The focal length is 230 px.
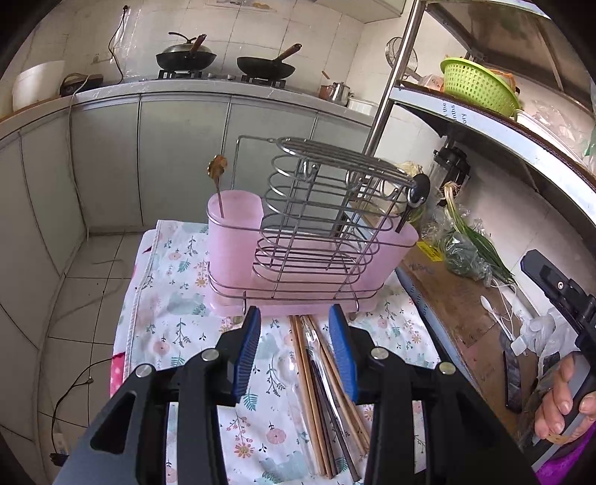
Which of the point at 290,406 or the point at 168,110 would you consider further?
the point at 168,110

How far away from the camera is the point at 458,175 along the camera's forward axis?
0.521 metres

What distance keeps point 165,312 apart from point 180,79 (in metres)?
0.889

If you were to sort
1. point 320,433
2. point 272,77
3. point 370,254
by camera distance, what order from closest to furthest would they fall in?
point 320,433
point 370,254
point 272,77

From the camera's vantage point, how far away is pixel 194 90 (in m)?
0.667

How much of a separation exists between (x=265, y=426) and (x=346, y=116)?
1160 millimetres

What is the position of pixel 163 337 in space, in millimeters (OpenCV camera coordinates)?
(-175, 111, 253)

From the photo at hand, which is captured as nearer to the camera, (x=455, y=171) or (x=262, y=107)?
(x=455, y=171)

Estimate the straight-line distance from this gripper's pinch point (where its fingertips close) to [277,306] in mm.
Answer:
184

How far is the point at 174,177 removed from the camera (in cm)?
89.5

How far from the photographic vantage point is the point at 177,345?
252mm

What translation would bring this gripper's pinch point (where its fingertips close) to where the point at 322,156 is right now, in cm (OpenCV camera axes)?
(2.3, -11.9, 5.5)

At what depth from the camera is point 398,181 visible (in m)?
0.204

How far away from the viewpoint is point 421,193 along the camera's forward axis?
0.213 m

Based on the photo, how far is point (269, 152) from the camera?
38.19 inches

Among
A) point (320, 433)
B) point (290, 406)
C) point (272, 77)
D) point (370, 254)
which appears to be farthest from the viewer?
point (272, 77)

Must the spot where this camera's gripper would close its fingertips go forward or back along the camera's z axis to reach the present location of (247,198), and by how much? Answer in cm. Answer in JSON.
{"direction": "forward", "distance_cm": 11.9}

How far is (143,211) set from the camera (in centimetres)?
94.0

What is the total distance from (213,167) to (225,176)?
0.854 metres

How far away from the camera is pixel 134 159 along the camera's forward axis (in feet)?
2.491

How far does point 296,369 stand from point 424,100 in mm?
602

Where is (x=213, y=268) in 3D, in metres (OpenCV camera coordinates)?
(-0.102, 0.017, 0.270)

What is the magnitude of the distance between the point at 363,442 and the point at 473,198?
0.811m

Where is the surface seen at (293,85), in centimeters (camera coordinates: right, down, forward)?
(-1.4, -110.4, 121.0)

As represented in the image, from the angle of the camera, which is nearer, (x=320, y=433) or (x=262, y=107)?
(x=320, y=433)

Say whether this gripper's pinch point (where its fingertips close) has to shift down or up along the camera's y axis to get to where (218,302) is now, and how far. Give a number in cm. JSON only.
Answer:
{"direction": "down", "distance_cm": 3.0}

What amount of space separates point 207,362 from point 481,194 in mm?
887
